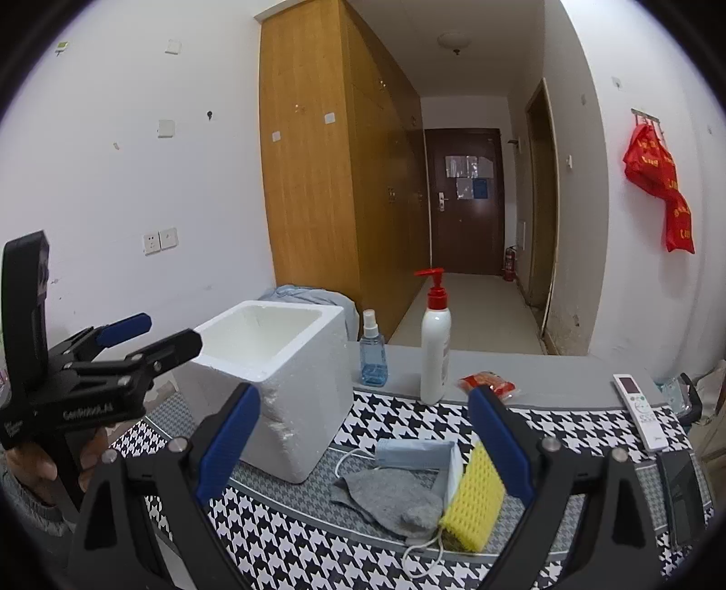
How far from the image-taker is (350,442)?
0.339 metres

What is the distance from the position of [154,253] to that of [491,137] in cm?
382.2

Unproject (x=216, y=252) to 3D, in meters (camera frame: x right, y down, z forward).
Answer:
(-0.749, -0.289, 1.260)

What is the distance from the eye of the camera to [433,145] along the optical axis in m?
3.221

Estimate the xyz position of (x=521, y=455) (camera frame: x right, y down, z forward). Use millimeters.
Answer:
(47, 44, 65)

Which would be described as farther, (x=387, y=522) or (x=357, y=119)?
(x=357, y=119)

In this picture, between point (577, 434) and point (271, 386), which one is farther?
point (577, 434)

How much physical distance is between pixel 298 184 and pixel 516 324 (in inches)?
80.88

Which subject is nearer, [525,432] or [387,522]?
[525,432]

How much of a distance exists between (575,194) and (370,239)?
1.316m

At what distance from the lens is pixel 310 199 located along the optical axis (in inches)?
56.69

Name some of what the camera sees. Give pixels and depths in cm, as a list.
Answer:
- houndstooth table cover [567,422]: 29.9 cm
- pump bottle [434,345]: 35.9 cm
- yellow sponge [474,497]: 19.5 cm
- folded light-blue face mask [415,454]: 26.9 cm
- grey knit cloth [390,497]: 23.9 cm
- blue spray bottle [373,359]: 44.2 cm

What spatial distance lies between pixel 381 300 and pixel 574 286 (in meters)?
1.287

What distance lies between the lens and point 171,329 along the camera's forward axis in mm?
1038

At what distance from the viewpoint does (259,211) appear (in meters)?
1.516

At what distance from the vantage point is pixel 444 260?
376.4 centimetres

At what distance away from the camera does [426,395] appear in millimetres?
390

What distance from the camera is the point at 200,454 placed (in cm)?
6.4
